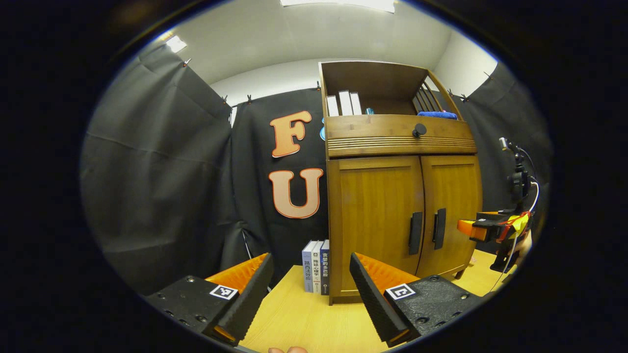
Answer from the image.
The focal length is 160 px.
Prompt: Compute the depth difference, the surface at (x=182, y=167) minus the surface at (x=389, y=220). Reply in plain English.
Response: It's 13.3 centimetres farther away.

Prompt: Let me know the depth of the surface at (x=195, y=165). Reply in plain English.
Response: About 61.7 centimetres.

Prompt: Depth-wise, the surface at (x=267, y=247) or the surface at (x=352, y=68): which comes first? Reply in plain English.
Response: The surface at (x=352, y=68), I think.

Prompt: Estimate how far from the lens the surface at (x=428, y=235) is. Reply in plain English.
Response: It's 35.6 centimetres away.

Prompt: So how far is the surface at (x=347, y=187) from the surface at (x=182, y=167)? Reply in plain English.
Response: Looks like 69.9 centimetres.

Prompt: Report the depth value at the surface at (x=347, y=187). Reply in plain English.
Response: Approximately 42.2 centimetres.

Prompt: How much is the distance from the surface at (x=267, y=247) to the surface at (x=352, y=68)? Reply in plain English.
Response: Approximately 134.5 centimetres.

